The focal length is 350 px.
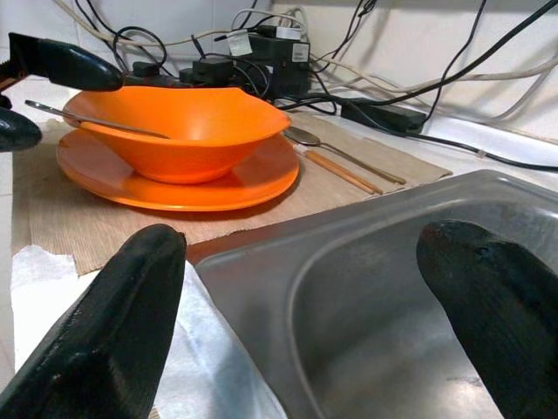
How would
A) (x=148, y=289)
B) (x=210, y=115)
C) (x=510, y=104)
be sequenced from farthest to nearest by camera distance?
(x=510, y=104) → (x=210, y=115) → (x=148, y=289)

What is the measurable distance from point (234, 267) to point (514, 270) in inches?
6.44

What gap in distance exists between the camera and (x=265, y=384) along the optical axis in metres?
0.14

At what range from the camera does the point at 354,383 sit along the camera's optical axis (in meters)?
0.34

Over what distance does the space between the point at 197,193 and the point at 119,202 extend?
6.0 cm

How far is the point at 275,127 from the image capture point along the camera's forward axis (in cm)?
29.4

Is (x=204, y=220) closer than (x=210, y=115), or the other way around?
(x=204, y=220)

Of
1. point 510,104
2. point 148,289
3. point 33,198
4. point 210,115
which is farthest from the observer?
point 510,104

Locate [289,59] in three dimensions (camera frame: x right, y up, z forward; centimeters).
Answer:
(2.1, 28.8, 69.6)

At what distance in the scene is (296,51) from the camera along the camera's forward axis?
2.278ft

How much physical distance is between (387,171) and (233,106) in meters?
0.19

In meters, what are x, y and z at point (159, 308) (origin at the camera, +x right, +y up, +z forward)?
(-0.026, -0.023, 0.077)

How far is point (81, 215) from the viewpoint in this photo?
9.45 inches

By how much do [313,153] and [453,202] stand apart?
6.49 inches

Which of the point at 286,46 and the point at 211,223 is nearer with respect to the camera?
the point at 211,223

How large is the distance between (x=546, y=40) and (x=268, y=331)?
1.598ft

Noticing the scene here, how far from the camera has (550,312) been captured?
0.06 metres

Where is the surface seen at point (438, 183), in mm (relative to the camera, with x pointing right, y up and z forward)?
(177, 23, 385)

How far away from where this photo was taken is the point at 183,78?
0.62 metres

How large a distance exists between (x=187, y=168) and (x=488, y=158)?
0.41 m

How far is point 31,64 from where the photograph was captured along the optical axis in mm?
245

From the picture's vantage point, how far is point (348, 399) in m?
0.32

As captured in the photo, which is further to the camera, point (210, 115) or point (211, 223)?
point (210, 115)
